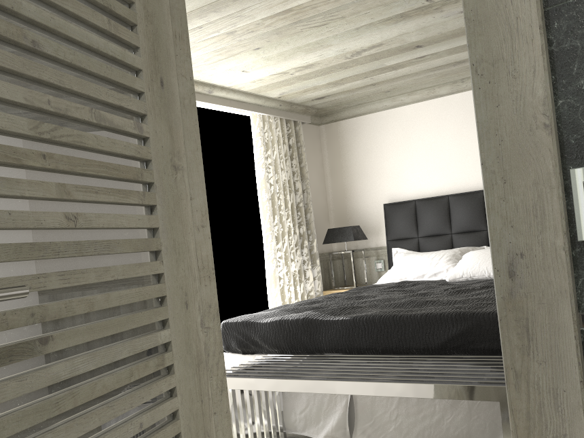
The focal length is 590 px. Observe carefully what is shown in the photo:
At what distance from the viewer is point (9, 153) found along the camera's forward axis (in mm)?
1282

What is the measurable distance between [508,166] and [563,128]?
119mm

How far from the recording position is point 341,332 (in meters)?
3.70

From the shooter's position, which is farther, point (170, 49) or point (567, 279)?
point (170, 49)

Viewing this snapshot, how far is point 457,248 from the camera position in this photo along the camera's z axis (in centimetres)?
582

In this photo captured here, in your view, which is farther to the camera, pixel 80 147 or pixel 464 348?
pixel 464 348

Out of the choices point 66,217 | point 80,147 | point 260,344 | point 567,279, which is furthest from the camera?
point 260,344

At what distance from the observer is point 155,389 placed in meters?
1.66

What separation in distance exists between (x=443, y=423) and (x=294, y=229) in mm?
3544

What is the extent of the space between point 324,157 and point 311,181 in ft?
1.37

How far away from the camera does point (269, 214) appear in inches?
244

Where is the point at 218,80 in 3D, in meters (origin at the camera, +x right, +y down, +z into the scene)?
(-0.64, -1.22, 5.42)

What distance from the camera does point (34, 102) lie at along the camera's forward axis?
1.37 meters

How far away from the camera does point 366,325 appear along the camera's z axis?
359 cm

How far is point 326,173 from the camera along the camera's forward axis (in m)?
7.26

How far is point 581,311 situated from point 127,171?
3.93ft

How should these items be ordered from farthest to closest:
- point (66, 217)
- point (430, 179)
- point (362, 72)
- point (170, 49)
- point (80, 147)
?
point (430, 179), point (362, 72), point (170, 49), point (80, 147), point (66, 217)

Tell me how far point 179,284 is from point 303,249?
15.6 feet

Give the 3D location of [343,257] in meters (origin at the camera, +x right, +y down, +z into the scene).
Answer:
(0.61, 0.45, 6.90)

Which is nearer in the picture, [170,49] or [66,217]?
[66,217]

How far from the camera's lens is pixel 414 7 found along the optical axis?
4005mm

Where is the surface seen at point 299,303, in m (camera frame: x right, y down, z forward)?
(0.06, 0.67, 4.71)

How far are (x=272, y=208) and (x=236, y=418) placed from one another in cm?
300
